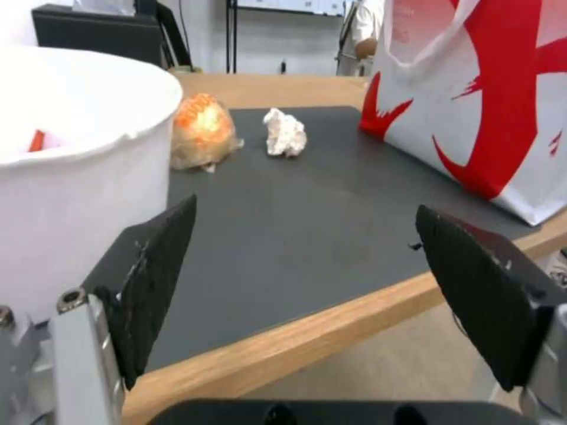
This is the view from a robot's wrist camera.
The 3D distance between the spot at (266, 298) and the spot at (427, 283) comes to fourteen centimetres.
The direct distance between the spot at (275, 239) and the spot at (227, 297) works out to seven centimetres.
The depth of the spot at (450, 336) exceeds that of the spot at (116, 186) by one hundred six centimetres.
